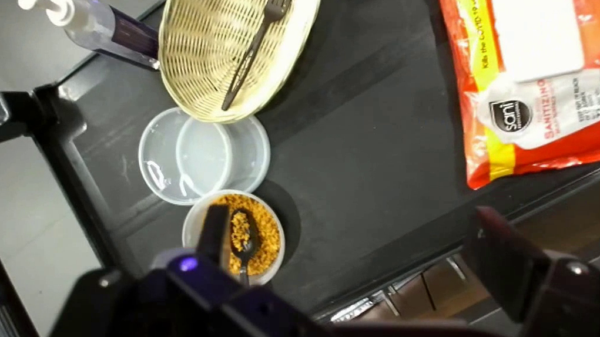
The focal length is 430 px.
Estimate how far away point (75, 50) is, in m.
0.618
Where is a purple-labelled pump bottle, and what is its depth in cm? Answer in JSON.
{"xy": [111, 30], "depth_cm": 40.7}
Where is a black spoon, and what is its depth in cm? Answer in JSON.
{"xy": [253, 239], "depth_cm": 49.8}
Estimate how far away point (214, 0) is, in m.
0.505
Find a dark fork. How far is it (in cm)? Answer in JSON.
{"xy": [258, 42], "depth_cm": 48.4}
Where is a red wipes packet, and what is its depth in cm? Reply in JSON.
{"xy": [540, 113], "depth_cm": 40.5}
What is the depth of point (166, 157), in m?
0.540
